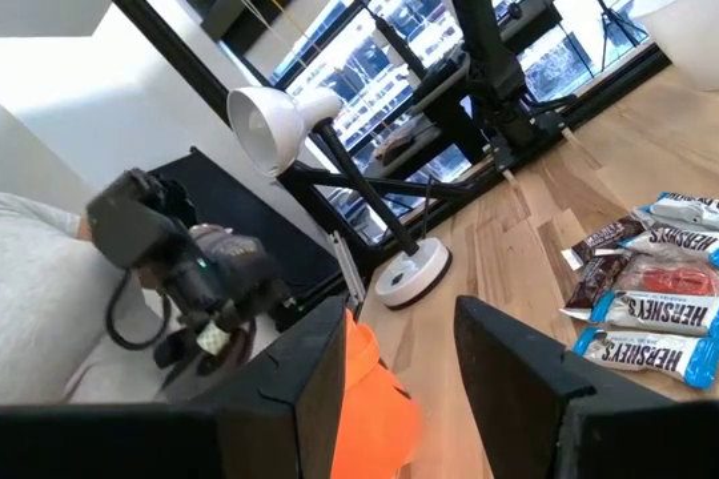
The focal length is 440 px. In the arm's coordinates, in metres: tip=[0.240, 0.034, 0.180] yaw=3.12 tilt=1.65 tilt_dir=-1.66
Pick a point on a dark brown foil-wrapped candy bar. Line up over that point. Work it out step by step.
Dark brown foil-wrapped candy bar: pixel (626, 228)
Where the gripper would land: below the picture
Offset right in the picture: about 0.140 m
Offset up in the picture: about 0.270 m
Picture right, in the arm's axes = (cos(yaw), sin(yaw)) = (cos(3.12), sin(3.12)) = (-1.000, 0.022)
Picture up, in the arm's axes = (-sin(yaw), cos(yaw)) = (-0.022, -1.000)
Move = offset right * picture right + offset up * picture up = 0.140 * (-1.000, 0.022) + 0.270 * (-0.022, -1.000) = (-0.146, -0.267) m
Goal = tip + move = (0.240, 0.034) + (-0.146, -0.267) = (0.094, -0.233) m
Length of the move = sqrt((-0.146)^2 + (-0.267)^2) = 0.304 m
Lined up before the move (within 0.02 m)? 0.304 >= 0.02, so no
